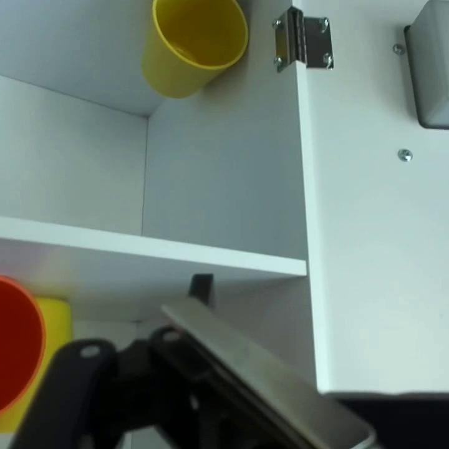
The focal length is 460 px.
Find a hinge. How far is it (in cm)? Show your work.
Location: (303, 41)
Opposite edges: (275, 40), (330, 36)
Size in the image = √((330 − 275)² + (40 − 36)²) = 55 px
True size ≈ 3.9 cm
Depth = focal length × true size ÷ size in the image = 460 × 3.9 ÷ 55 = 32.6 cm
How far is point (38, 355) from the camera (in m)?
0.269
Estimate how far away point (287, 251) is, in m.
0.285
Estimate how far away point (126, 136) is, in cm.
53.4
